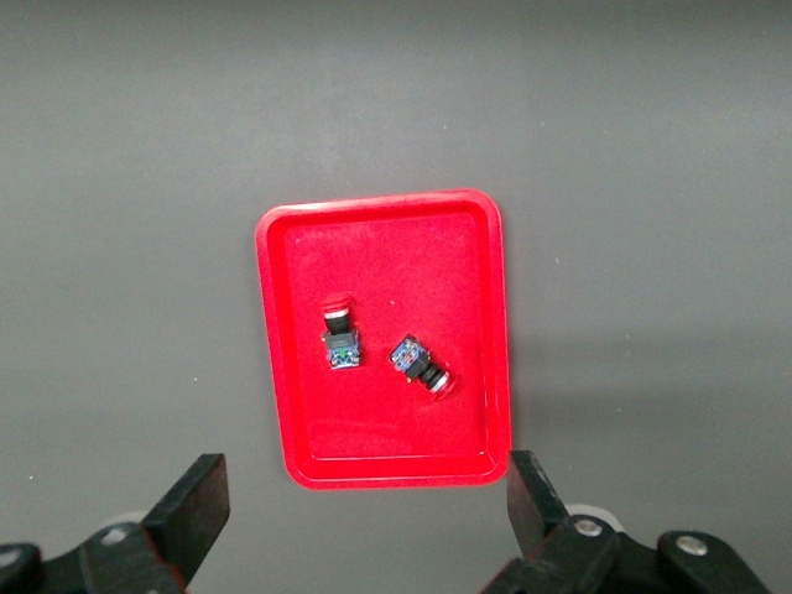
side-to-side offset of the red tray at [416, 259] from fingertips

0.028 m to the right.

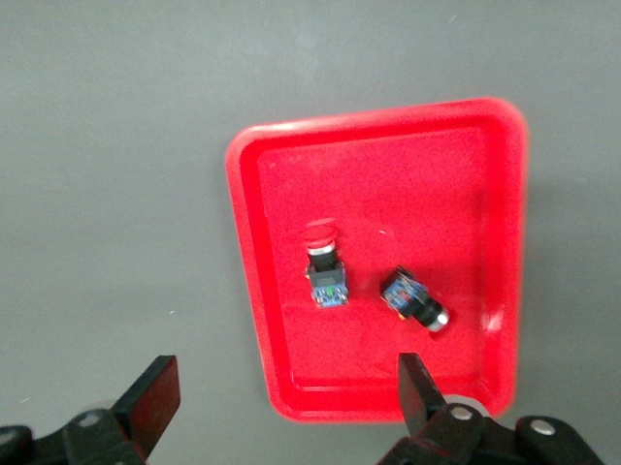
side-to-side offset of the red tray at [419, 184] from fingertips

0.112 m to the right.

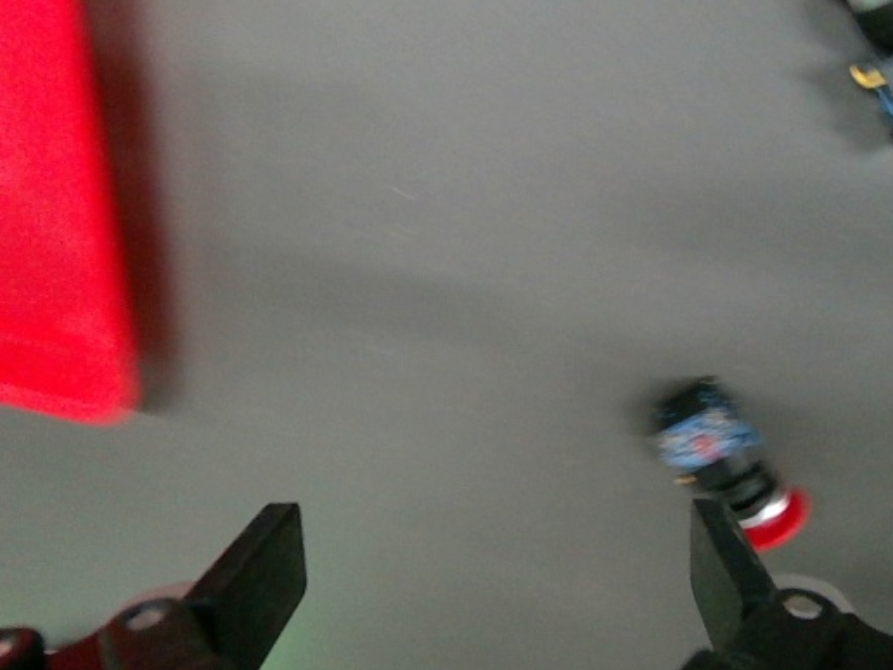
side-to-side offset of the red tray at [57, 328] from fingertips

0.268 m to the left.

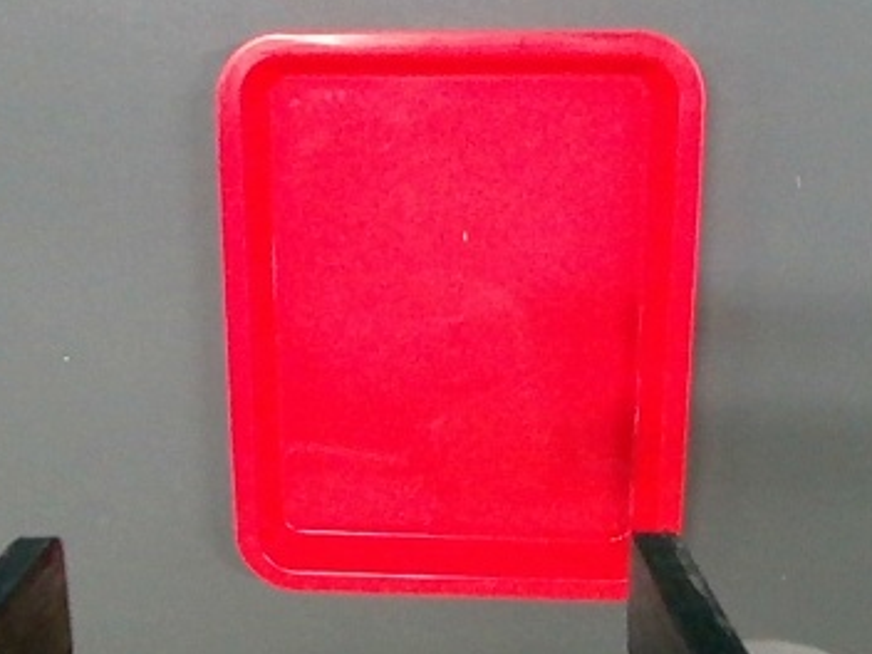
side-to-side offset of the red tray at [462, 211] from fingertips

0.039 m to the right.

